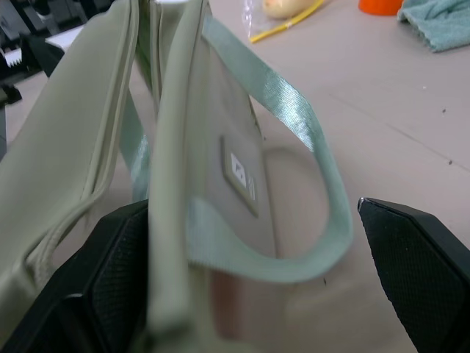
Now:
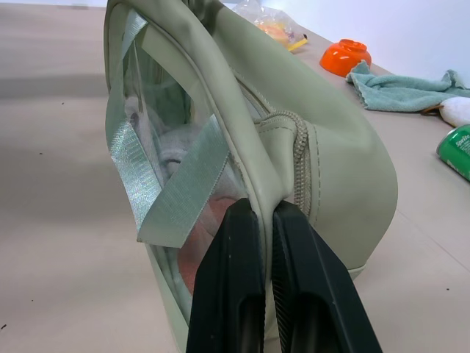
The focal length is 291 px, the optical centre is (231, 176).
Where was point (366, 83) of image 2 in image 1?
[427, 16]
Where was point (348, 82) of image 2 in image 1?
[402, 22]
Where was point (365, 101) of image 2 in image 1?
[431, 43]
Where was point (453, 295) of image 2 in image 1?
out of view
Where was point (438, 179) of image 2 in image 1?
out of view
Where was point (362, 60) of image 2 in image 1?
out of view
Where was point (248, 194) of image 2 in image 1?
moved
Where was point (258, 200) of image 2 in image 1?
moved
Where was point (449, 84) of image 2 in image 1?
out of view
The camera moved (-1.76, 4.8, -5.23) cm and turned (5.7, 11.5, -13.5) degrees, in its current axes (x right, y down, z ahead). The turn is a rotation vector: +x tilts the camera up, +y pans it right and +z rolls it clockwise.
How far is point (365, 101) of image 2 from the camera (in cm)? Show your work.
Same point in image 1: (431, 43)
Lens distortion: small
Without the rotation = (431, 43) rotated by (-5.7, -11.5, 13.5) degrees = (368, 125)
Parallax in y = 125 - 101 = 24 px
Pixels from centre = 125 - 176 = -51 px
Depth = (focal length × move down - pixels from centre × move ahead) / parallax = (291 × 4.8 - (-51) × (-5.23)) / 24 = (1396.8 - 266.73) / 24 = 1130.07 / 24 = 47.1 cm
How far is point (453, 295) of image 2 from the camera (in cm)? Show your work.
Same point in image 1: out of view, so can't triangulate
Estimated depth ≈ 23.8 cm
